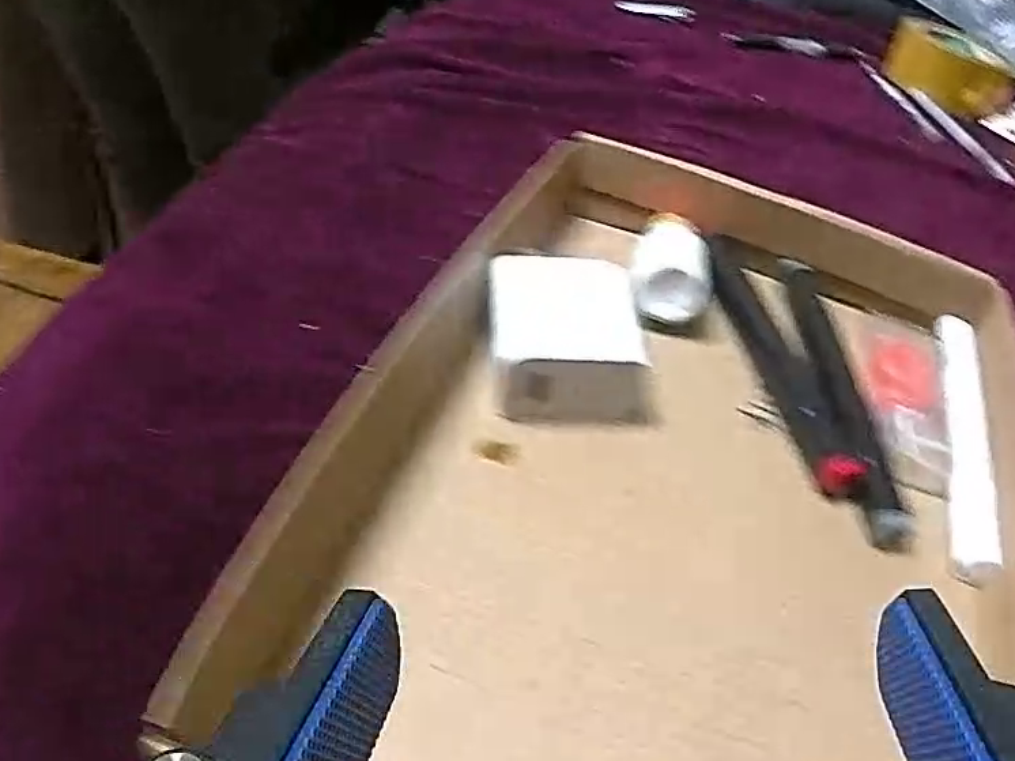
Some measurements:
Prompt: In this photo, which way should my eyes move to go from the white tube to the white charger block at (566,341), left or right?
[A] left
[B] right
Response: A

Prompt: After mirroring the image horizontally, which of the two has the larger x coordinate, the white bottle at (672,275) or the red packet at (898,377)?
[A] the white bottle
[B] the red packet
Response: A

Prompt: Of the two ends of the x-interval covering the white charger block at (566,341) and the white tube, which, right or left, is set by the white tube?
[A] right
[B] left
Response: A

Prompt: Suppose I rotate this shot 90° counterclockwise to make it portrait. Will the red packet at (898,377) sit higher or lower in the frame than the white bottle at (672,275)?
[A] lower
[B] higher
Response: B

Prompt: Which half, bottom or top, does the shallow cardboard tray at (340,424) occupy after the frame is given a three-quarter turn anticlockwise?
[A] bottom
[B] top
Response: B

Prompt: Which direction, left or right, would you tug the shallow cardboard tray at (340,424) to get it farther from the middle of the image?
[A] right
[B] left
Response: B

